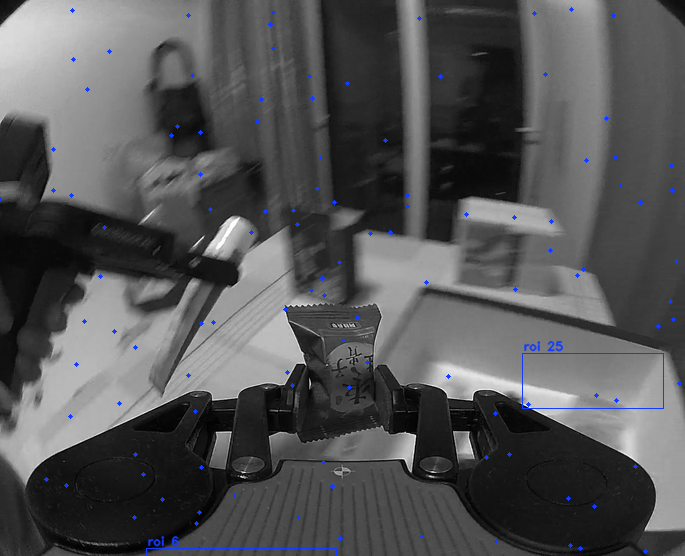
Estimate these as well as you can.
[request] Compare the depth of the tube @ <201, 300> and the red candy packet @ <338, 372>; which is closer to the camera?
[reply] The red candy packet.
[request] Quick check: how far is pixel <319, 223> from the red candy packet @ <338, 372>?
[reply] 0.38 m.
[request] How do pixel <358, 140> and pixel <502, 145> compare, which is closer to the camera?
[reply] Pixel <502, 145>.
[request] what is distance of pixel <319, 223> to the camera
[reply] 0.48 m.
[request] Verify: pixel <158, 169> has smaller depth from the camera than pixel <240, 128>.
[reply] Yes.
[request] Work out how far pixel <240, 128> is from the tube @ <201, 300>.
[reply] 1.93 m.
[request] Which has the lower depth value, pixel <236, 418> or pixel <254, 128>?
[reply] Pixel <236, 418>.
